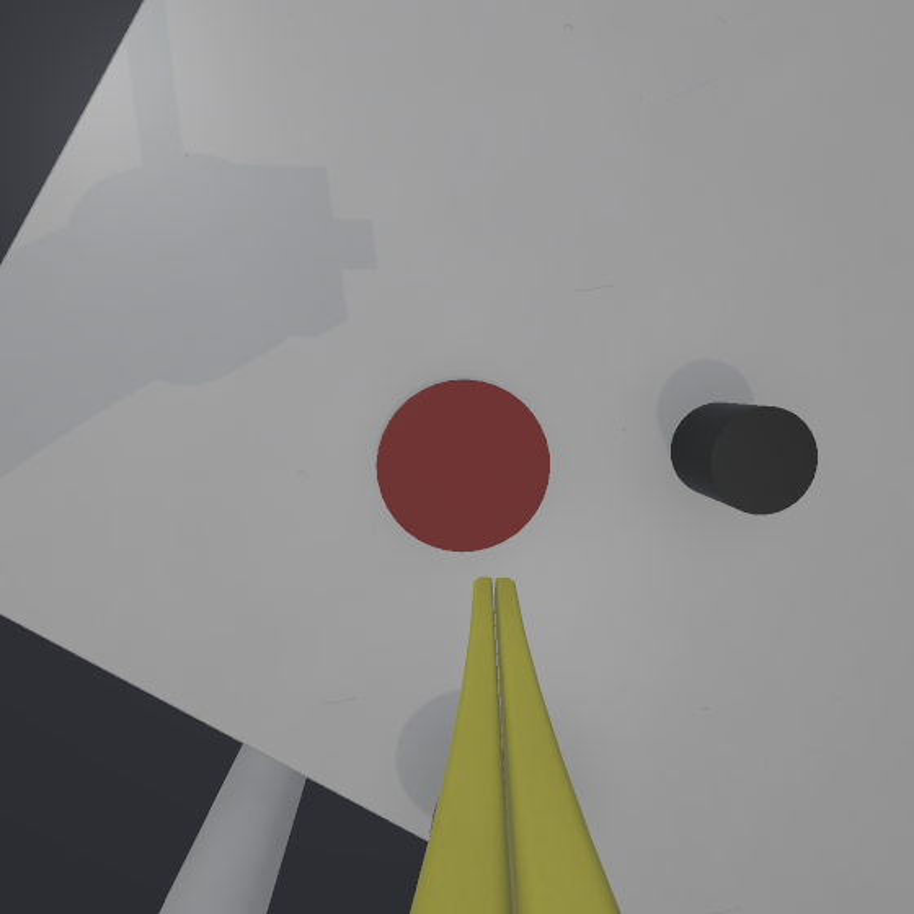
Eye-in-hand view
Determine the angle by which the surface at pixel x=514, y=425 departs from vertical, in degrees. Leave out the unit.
90

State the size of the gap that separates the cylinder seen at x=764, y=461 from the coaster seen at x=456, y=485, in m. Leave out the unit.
0.064

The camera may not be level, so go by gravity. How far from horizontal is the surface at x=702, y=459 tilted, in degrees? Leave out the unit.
90

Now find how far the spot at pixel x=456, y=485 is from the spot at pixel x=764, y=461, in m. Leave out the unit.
0.145

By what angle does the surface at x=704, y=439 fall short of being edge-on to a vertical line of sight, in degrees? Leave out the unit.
0

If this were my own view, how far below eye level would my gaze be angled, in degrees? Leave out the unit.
83

